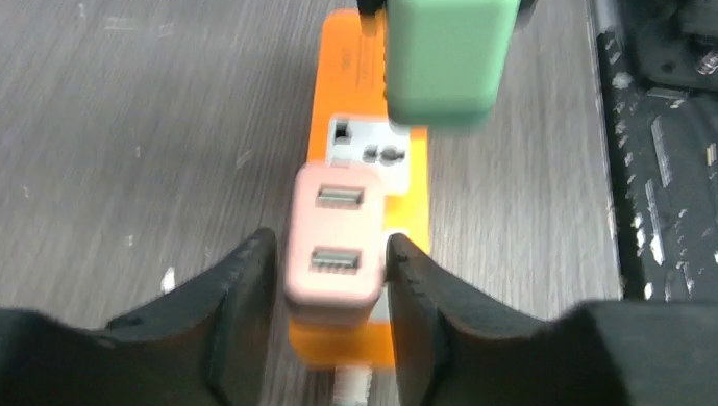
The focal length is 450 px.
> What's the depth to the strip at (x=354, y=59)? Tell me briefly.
The distance from the camera to the strip at (x=354, y=59) is 19.8 cm.
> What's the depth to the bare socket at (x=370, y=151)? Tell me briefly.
The distance from the camera to the bare socket at (x=370, y=151) is 17.9 cm.
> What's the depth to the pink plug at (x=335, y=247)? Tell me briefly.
The distance from the camera to the pink plug at (x=335, y=247) is 11.9 cm.
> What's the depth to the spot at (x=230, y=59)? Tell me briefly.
The distance from the camera to the spot at (x=230, y=59) is 23.6 cm.
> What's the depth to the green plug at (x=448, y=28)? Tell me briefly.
The distance from the camera to the green plug at (x=448, y=28) is 9.0 cm.
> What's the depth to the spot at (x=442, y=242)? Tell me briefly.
The distance from the camera to the spot at (x=442, y=242) is 20.4 cm.
